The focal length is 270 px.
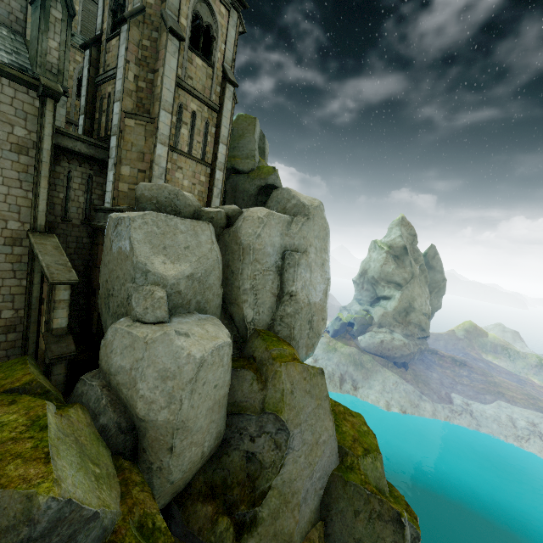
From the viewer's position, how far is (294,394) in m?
12.2

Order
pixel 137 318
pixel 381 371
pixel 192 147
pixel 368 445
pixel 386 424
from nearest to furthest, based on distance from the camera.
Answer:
pixel 137 318, pixel 368 445, pixel 192 147, pixel 386 424, pixel 381 371

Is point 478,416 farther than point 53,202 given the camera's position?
Yes

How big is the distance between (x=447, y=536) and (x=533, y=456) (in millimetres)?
16343

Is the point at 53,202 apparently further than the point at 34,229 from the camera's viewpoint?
Yes

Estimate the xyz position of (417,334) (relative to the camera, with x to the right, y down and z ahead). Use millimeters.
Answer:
(27936, 12135, 52125)

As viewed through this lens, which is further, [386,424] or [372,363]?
[372,363]

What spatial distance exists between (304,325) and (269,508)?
8.65 m

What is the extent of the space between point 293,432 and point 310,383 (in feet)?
7.23

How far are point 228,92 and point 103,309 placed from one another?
576 inches

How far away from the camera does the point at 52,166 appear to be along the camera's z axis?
1277 cm

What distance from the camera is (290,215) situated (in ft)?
58.4

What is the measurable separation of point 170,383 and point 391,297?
54.3m

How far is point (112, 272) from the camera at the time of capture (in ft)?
38.4

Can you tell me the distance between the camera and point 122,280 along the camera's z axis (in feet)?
36.9

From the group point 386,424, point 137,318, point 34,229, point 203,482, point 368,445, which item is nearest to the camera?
point 137,318

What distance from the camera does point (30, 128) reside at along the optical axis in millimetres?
11719

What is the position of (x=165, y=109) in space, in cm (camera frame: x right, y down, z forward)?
(-542, -829, 1393)

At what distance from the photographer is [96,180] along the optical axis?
47.1 ft

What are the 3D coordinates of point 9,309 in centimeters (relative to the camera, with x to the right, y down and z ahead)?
(-1168, 169, 1212)

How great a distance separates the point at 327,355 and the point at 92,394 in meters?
44.9

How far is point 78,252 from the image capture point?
14.1m

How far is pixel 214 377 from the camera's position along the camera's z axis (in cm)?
1008
